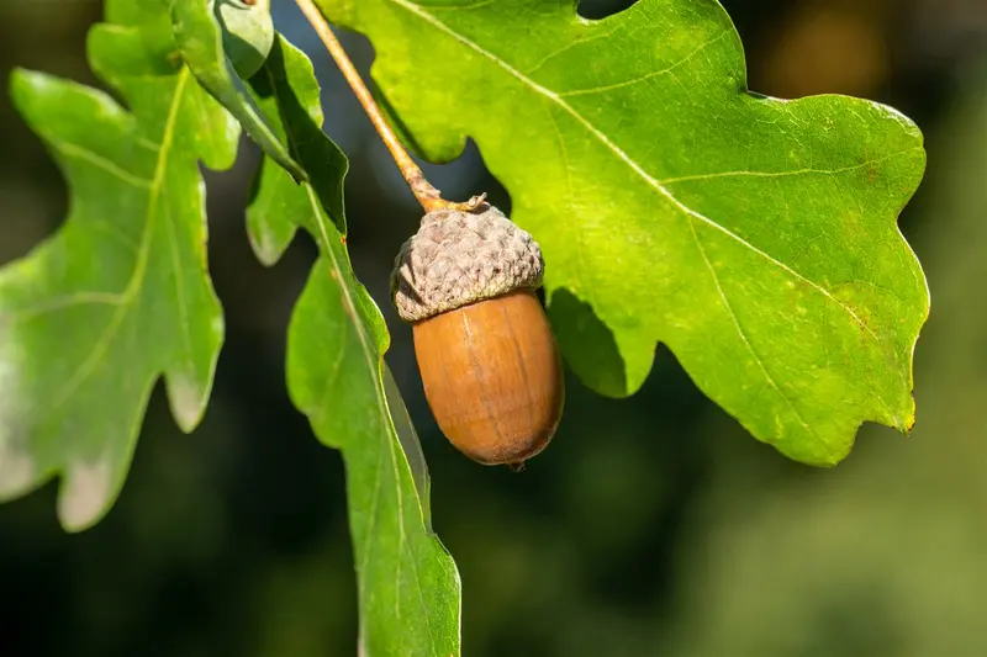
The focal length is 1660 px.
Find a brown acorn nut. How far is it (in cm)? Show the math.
Location: (480, 333)
Edges: (448, 210), (515, 464)
Span in pixels = √((515 − 448)² + (464 − 210)²) = 263 px
Real span ≈ 3.0 cm
Distance = focal length × real span ÷ span in pixels = 1660 × 3.0 ÷ 263 = 18.9 cm
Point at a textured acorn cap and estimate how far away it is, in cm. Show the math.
Location: (463, 263)
Edges: (391, 284), (536, 242)
Span in pixels = √((536 − 391)² + (284 − 242)²) = 151 px
Real span ≈ 1.7 cm
Distance = focal length × real span ÷ span in pixels = 1660 × 1.7 ÷ 151 = 18.7 cm
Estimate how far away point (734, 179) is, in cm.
19.1
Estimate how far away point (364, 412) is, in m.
0.196
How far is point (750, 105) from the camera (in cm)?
18.7
